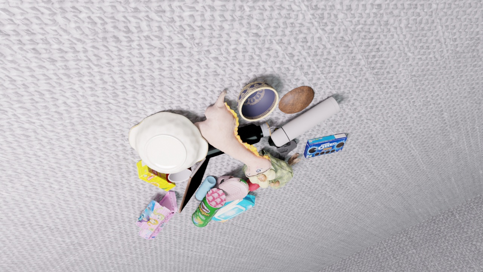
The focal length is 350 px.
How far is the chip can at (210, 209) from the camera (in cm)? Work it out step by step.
Opposite edges: (222, 190), (194, 224)
Real size parallel to the image plane ≈ 16.2 cm
Apparent size = √((222 − 194)² + (224 − 190)²) = 44 px
Distance = focal length × real size / apparent size = 350 × 16.2 / 44 = 128.9 cm
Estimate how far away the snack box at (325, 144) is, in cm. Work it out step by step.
Opposite edges: (304, 149), (346, 140)
Real size parallel to the image plane ≈ 15.5 cm
Apparent size = √((346 − 304)² + (149 − 140)²) = 43 px
Distance = focal length × real size / apparent size = 350 × 15.5 / 43 = 126.2 cm
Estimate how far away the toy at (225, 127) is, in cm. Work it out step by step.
Opposite edges: (210, 105), (254, 175)
Real size parallel to the image plane ≈ 23.5 cm
Apparent size = √((254 − 210)² + (175 − 105)²) = 83 px
Distance = focal length × real size / apparent size = 350 × 23.5 / 83 = 99.1 cm
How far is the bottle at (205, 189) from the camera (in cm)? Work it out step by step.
Opposite edges: (214, 177), (195, 198)
Real size parallel to the image plane ≈ 10.5 cm
Apparent size = √((214 − 195)² + (198 − 177)²) = 28 px
Distance = focal length × real size / apparent size = 350 × 10.5 / 28 = 131.2 cm
